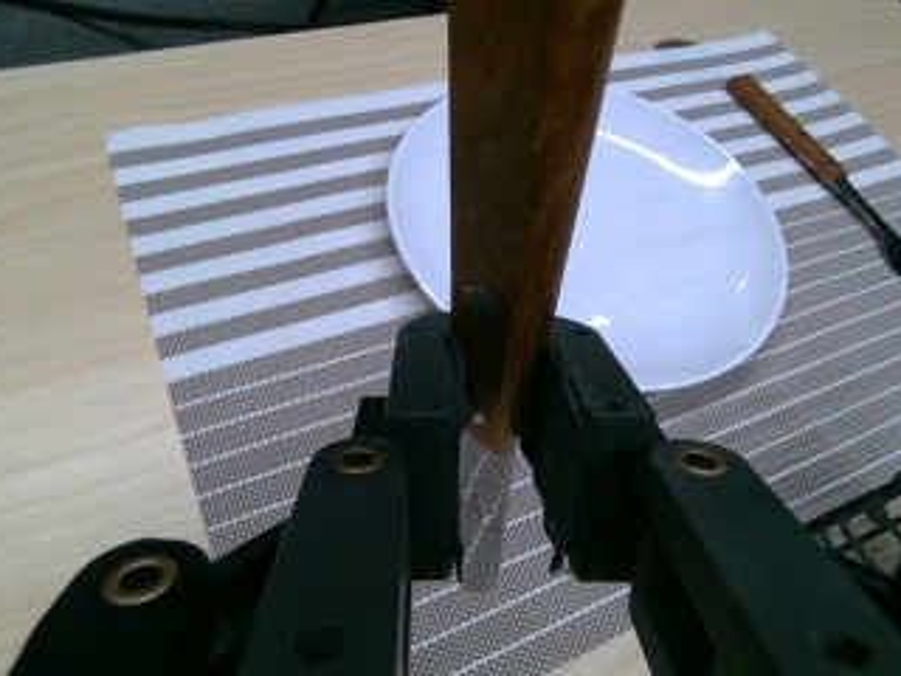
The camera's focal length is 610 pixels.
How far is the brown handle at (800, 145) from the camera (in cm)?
39.3
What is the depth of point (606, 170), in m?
0.335
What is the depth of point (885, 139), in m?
0.396
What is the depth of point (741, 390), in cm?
27.9
